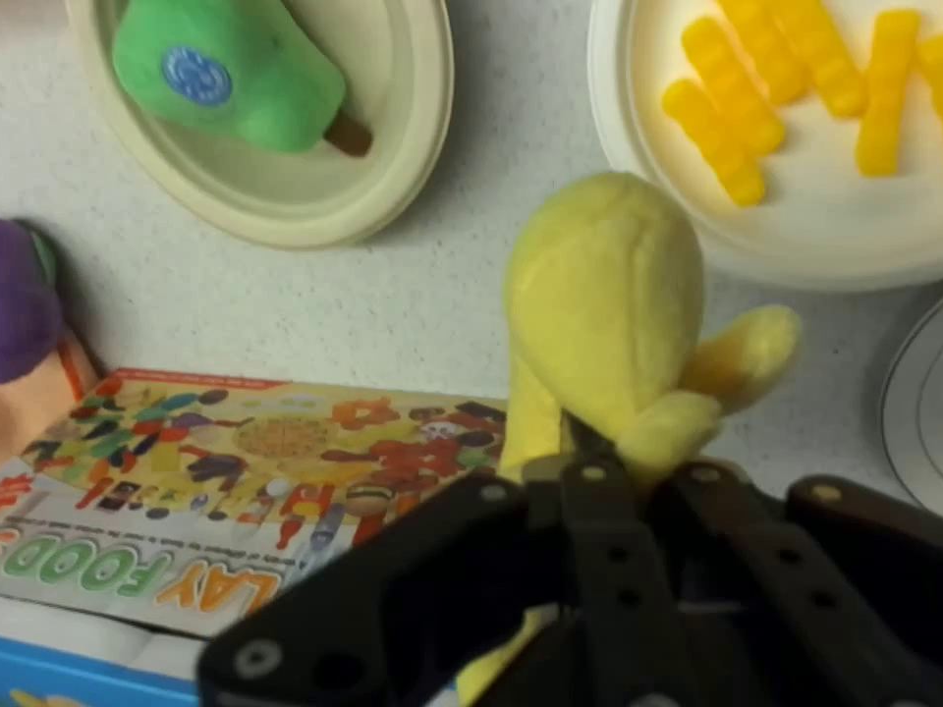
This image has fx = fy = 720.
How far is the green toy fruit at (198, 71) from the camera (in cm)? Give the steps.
Real span ≈ 8.3 cm
Endpoints: (114, 67), (344, 79)
Span in the image = sqrt((344 - 114)^2 + (79 - 67)^2) = 230 px
Distance = focal length * real span / span in the image = 720 * 8.3 / 230 = 26.0 cm
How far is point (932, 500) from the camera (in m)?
0.31
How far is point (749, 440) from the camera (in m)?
0.34
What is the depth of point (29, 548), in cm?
30.9
